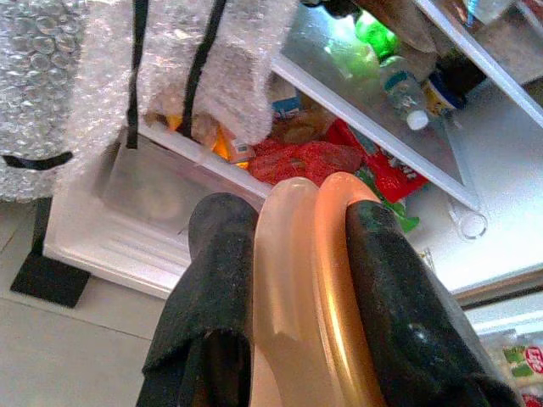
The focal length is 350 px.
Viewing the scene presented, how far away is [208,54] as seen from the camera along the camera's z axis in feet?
0.87

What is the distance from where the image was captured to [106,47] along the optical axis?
204mm

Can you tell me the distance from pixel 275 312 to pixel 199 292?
1.8 cm

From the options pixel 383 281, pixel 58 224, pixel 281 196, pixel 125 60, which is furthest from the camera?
pixel 58 224

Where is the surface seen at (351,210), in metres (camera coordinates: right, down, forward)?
(0.020, 0.002, 0.089)

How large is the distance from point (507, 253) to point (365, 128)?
29.1 cm

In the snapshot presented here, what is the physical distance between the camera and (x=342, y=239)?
0.08 m

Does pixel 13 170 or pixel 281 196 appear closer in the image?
pixel 281 196

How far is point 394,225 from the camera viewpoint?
0.08m

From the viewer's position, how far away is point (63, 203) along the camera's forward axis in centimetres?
47.0

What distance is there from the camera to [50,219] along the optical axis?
0.49 metres

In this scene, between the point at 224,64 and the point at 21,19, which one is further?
the point at 224,64

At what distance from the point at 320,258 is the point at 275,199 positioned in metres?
0.03

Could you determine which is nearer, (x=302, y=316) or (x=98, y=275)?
(x=302, y=316)

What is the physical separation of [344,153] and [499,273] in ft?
0.96

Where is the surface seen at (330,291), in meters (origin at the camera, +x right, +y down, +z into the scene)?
(0.011, 0.018, 0.068)

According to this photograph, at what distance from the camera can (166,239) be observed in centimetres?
69.4

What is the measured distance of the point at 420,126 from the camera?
50.8 centimetres

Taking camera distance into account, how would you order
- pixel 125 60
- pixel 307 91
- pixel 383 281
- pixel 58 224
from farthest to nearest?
pixel 58 224, pixel 307 91, pixel 125 60, pixel 383 281

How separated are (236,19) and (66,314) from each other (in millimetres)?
606

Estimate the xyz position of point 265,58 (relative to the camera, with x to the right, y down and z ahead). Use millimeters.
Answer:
(-8, -118, 281)

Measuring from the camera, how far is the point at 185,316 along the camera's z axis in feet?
0.19

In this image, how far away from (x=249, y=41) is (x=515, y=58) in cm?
30.0
